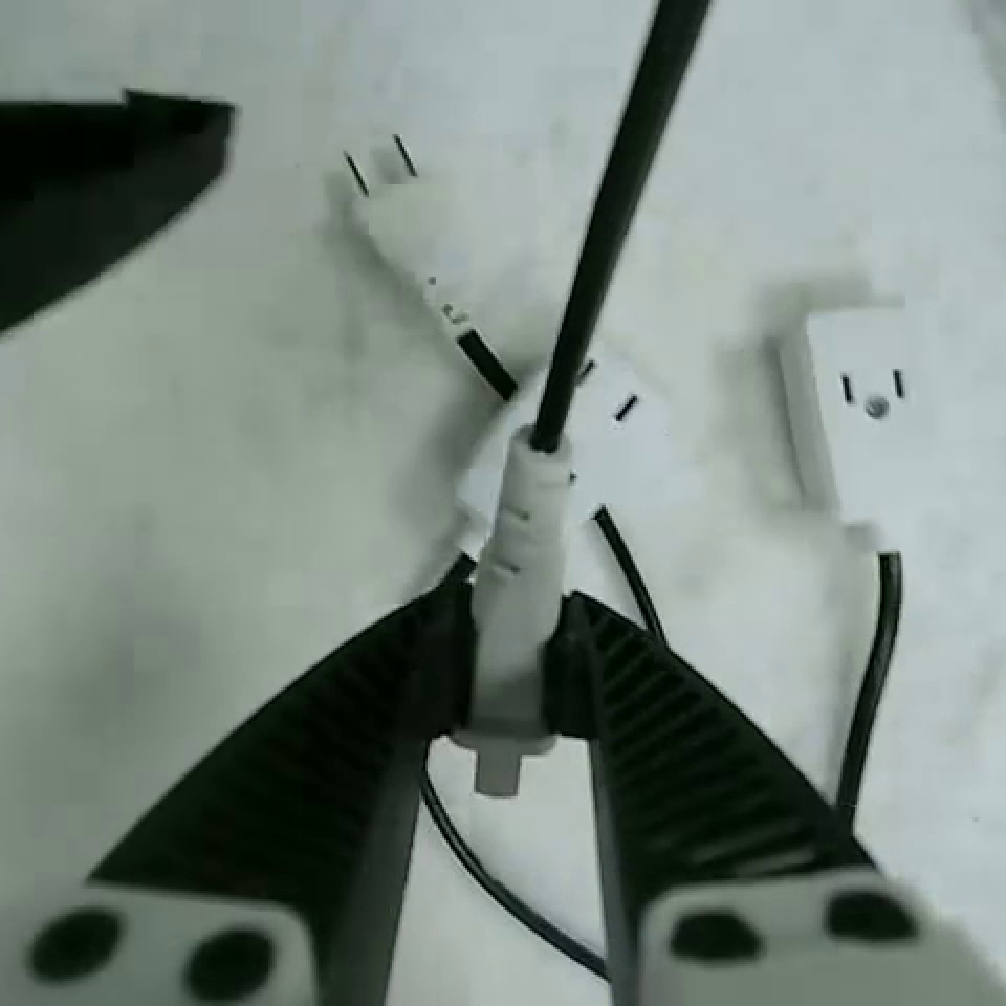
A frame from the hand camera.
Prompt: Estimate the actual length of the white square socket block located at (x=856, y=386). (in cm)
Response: 4.9

